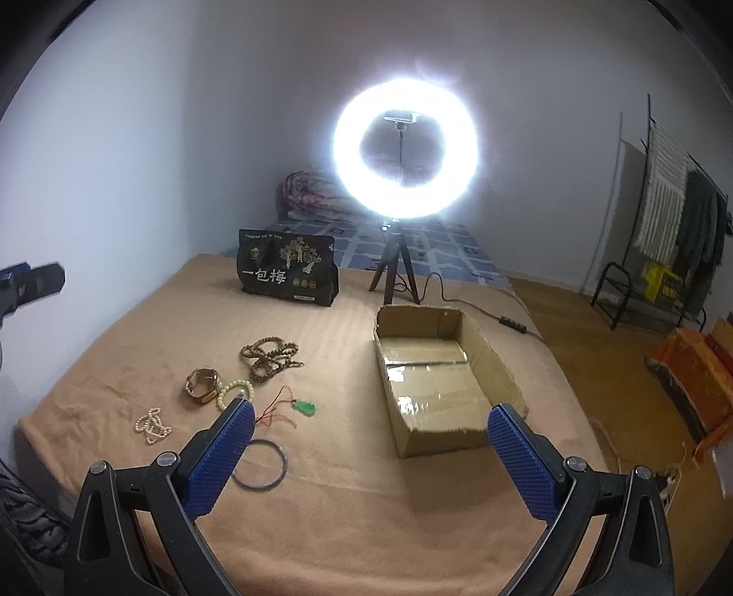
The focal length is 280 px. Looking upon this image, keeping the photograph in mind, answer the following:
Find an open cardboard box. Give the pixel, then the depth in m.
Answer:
(435, 376), 0.437 m

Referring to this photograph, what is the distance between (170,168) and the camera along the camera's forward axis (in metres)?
0.55

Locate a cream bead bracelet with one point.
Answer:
(234, 390)

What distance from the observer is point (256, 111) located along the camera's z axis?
0.85 meters

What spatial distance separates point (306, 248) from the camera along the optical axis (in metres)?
0.57

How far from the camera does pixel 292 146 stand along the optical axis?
4.193 feet

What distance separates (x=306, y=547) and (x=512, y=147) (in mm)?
2027

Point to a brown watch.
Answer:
[203, 386]

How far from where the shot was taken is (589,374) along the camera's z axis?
3.232ft

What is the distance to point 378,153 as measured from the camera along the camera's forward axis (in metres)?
0.49

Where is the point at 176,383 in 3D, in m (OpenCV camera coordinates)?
(-0.305, 0.105, 0.365)

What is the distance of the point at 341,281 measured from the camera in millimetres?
722

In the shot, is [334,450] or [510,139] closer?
[334,450]

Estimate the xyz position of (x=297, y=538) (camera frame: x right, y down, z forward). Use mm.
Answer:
(-73, 224, 215)

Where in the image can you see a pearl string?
(151, 427)

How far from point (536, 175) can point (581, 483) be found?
79.66 inches

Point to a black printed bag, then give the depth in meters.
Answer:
(289, 273), 0.596 meters

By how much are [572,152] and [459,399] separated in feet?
6.57

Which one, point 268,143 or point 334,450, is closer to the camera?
point 334,450

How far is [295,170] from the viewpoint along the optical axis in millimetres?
1187

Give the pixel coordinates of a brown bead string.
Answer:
[268, 355]

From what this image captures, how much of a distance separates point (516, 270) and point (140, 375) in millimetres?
2133

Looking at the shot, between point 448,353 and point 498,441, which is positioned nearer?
point 498,441
